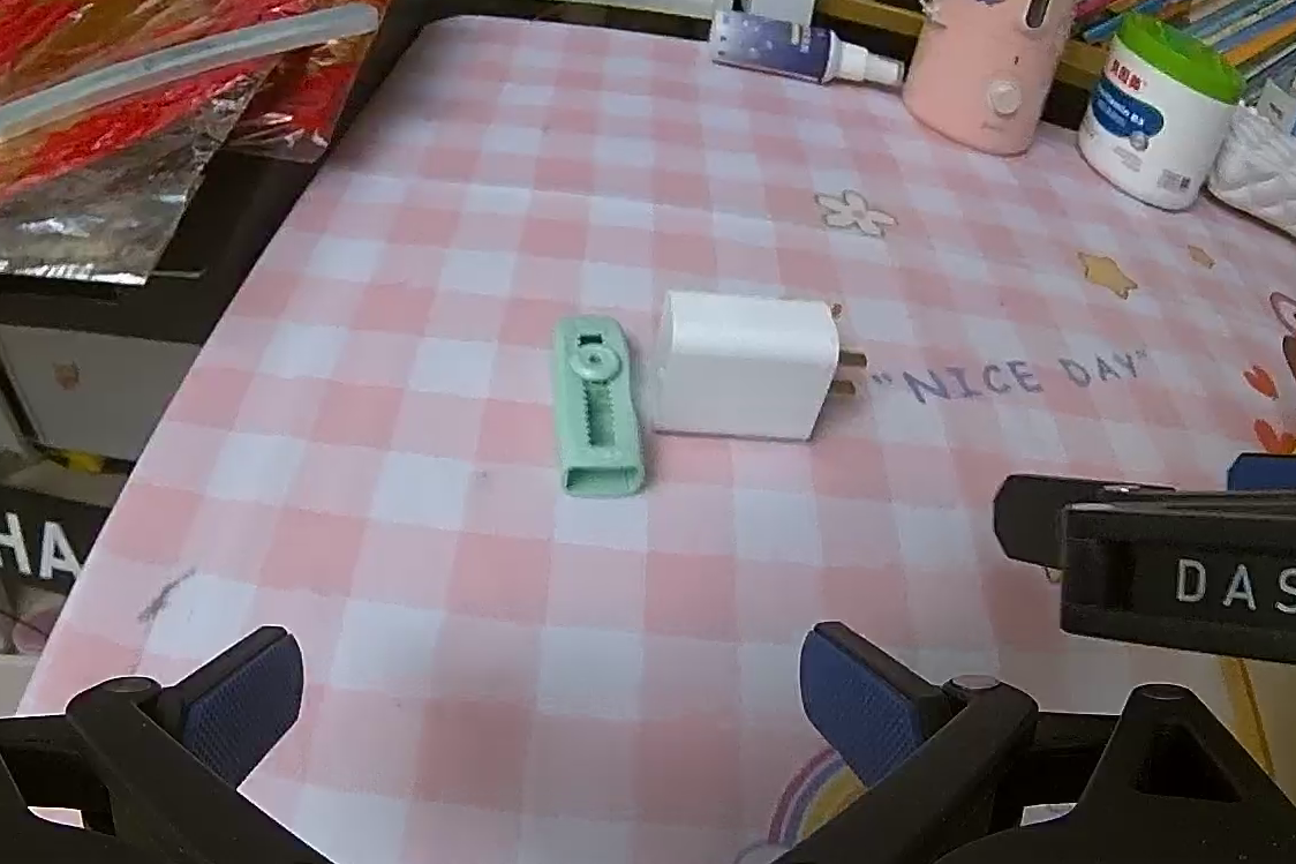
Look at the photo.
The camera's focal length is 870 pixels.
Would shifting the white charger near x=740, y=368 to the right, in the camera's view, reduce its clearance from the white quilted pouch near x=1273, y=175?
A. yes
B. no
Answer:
A. yes
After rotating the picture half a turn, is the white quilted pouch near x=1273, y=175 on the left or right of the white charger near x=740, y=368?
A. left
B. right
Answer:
A. left
